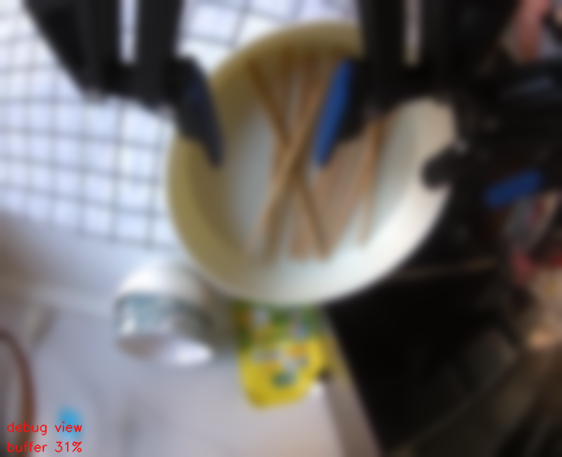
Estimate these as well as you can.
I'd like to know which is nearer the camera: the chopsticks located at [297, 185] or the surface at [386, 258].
The chopsticks located at [297, 185]
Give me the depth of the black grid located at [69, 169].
20.4 centimeters
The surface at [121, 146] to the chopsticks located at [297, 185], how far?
19.2 centimeters
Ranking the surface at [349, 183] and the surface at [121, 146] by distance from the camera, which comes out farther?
The surface at [349, 183]
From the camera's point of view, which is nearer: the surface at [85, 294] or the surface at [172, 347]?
The surface at [172, 347]
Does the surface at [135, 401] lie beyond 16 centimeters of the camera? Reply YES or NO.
YES
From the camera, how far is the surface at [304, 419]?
27.7 centimeters
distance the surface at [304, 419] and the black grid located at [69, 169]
44.8 centimeters
